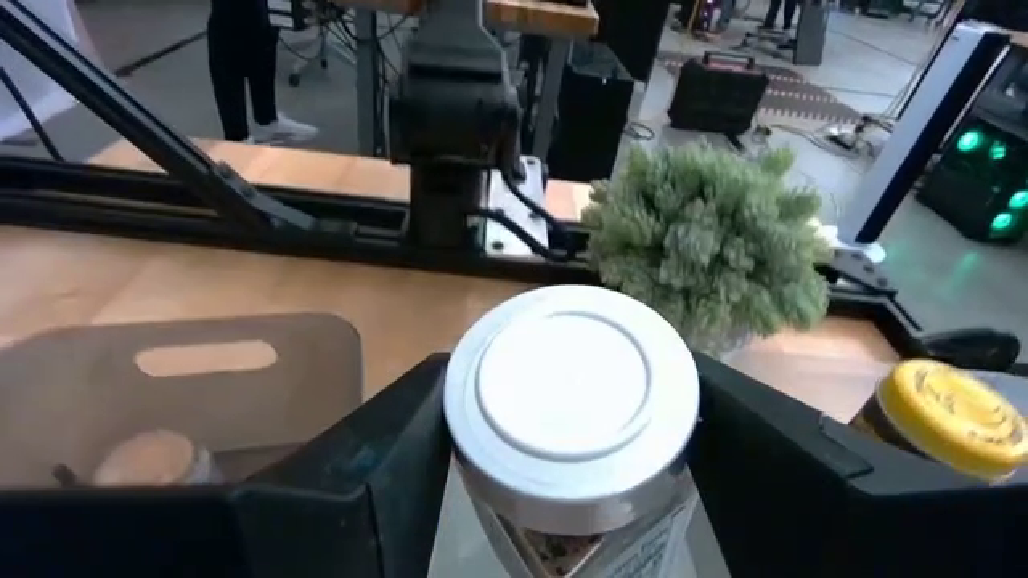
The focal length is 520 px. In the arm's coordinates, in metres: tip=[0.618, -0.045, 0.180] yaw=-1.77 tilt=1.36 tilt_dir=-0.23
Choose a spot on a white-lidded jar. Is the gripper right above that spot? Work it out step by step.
White-lidded jar: pixel (572, 382)
Going straight down, the gripper lands at: (562, 377)
Offset right in the image ~ -0.002 m
Offset up in the image ~ -0.016 m
Image right, in the arm's axes = (cos(yaw), sin(yaw)) = (cos(-1.77), sin(-1.77)) = (-0.198, -0.980)
Image up, in the arm's axes = (-sin(yaw), cos(yaw)) = (0.980, -0.198)
Move = offset right * image right + offset up * image up = -0.002 * (-0.198, -0.980) + (-0.016) * (0.980, -0.198) = (-0.015, 0.005) m
New position = tip + move = (0.618, -0.045) + (-0.015, 0.005) = (0.603, -0.040) m
Distance to move = sqrt((-0.015)**2 + 0.005**2) = 0.016 m
Lined up (within 0.02 m)? 0.016 < 0.02, so yes
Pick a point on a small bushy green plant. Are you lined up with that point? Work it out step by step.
Small bushy green plant: pixel (705, 241)
Going straight down, the gripper lands at: (562, 377)
Offset right in the image ~ 0.114 m
Offset up in the image ~ 0.197 m
Image right, in the arm's axes = (cos(yaw), sin(yaw)) = (cos(-1.77), sin(-1.77)) = (-0.198, -0.980)
Image up, in the arm's axes = (-sin(yaw), cos(yaw)) = (0.980, -0.198)
Move = offset right * image right + offset up * image up = 0.114 * (-0.198, -0.980) + 0.197 * (0.980, -0.198) = (0.170, -0.151) m
New position = tip + move = (0.618, -0.045) + (0.170, -0.151) = (0.788, -0.196) m
Distance to move = sqrt(0.170**2 + (-0.151)**2) = 0.227 m
Lined up (within 0.02 m)? 0.227 >= 0.02, so no
